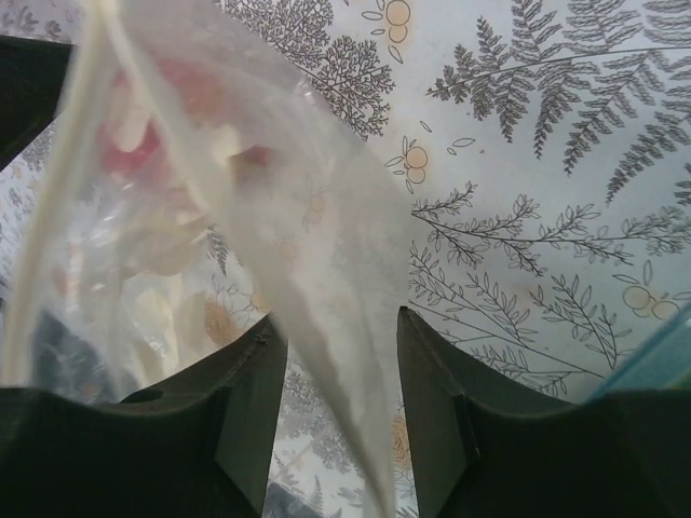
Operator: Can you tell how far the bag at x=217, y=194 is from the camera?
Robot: 10.0 inches
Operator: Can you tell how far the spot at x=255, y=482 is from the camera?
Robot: 3.9 inches
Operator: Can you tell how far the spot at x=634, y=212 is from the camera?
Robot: 6.1 inches
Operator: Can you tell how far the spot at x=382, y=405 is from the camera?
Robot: 9.7 inches
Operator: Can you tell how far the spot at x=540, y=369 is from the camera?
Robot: 7.6 inches
